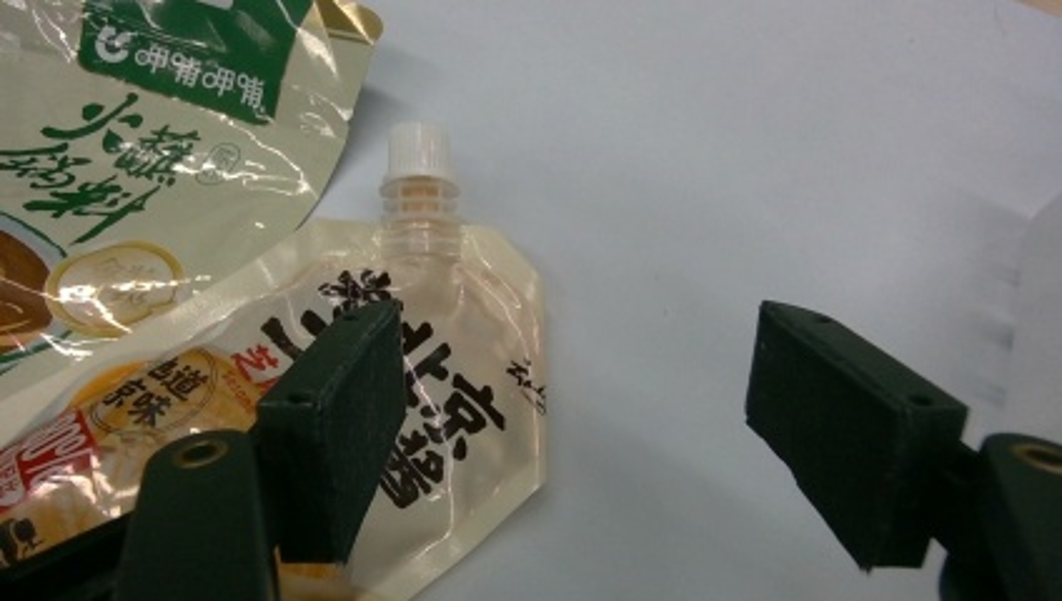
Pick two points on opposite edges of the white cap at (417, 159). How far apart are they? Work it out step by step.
Physical size ≈ 2.0 cm
Edges: (389, 159), (449, 159)
Size in pixels = 449 − 389 = 60 px
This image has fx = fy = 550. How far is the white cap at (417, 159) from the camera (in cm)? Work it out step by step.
Depth = focal length × physical size / size in pixels = 550 × 2.0 / 60 = 18.3 cm
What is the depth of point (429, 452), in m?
0.14
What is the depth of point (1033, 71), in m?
0.25
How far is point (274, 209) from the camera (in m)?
0.17
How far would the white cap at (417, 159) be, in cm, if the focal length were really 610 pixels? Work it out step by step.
Depth = focal length × physical size / size in pixels = 610 × 2.0 / 60 = 20.3 cm
